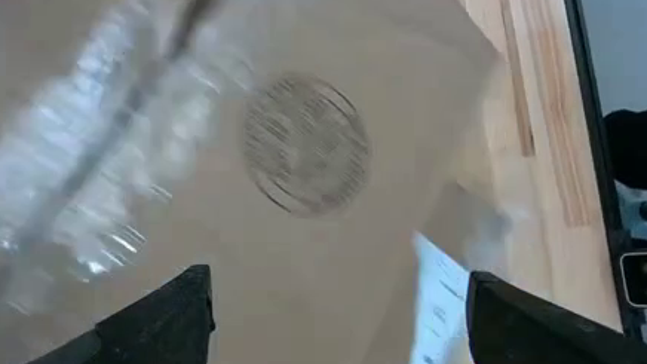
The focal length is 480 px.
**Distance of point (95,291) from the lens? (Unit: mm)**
268 millimetres

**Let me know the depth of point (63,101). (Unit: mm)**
280 millimetres

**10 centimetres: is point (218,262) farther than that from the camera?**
Yes

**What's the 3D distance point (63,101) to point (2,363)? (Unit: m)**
0.152 metres

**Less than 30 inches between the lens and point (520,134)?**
Yes

